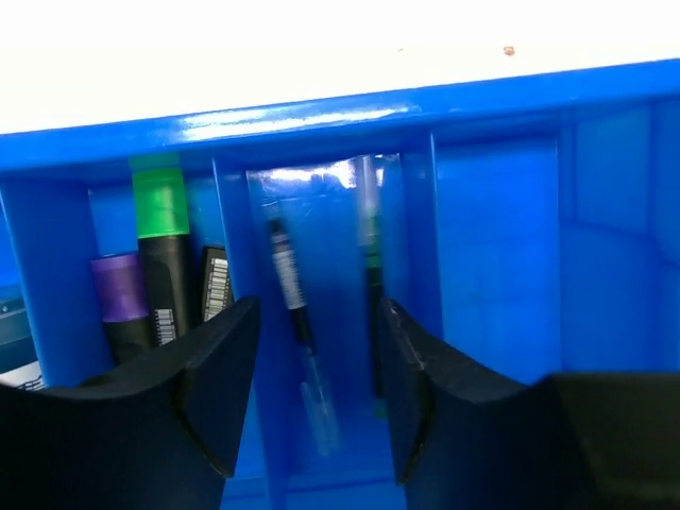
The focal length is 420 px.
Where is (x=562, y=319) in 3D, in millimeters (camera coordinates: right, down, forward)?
(126, 33, 226)

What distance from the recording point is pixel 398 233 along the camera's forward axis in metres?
0.219

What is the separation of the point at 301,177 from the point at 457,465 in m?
0.172

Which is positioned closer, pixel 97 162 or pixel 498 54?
pixel 97 162

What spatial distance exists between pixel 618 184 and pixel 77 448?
20.2cm

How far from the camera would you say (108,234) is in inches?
8.44

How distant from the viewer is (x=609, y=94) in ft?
0.442

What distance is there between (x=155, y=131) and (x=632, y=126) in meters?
0.176

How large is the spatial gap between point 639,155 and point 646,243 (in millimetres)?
34

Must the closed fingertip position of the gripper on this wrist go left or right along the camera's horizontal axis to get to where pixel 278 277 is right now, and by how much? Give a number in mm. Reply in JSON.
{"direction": "left", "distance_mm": 22}

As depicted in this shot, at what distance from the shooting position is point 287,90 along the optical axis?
0.686 feet

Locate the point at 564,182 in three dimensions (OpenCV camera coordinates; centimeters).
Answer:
(11.9, -3.9, 21.1)

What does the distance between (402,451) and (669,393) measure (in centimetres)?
6.9

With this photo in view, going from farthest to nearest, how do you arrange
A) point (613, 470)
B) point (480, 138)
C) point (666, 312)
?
point (480, 138) → point (666, 312) → point (613, 470)

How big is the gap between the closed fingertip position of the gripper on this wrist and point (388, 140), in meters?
0.074

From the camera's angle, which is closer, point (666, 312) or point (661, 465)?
point (661, 465)

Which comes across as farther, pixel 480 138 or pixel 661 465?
pixel 480 138

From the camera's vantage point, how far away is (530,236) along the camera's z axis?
221 millimetres

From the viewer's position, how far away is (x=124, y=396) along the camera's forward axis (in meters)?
0.059

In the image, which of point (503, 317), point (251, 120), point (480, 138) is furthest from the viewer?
point (503, 317)

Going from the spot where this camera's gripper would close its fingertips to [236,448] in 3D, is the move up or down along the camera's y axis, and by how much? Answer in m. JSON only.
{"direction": "down", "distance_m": 0.037}

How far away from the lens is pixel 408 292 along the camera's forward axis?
22.4 cm

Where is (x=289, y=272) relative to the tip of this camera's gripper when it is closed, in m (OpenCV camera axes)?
(-0.016, -0.010, 0.062)

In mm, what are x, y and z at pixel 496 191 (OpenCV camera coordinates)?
(86, -35, 216)

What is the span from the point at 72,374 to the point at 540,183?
9.59 inches

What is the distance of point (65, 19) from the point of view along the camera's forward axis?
20.1 centimetres

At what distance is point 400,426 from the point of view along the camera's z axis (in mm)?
96
